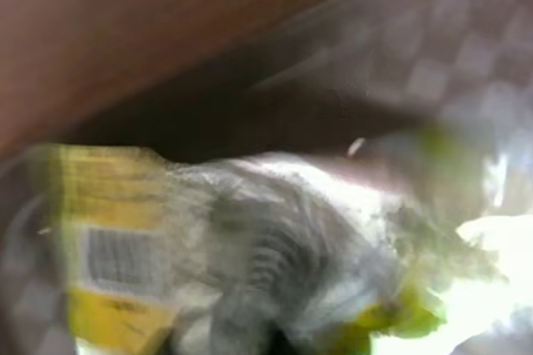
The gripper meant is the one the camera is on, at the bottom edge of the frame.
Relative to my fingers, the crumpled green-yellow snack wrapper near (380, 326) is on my right.
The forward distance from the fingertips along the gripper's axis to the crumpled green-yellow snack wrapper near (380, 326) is 0.02 m.
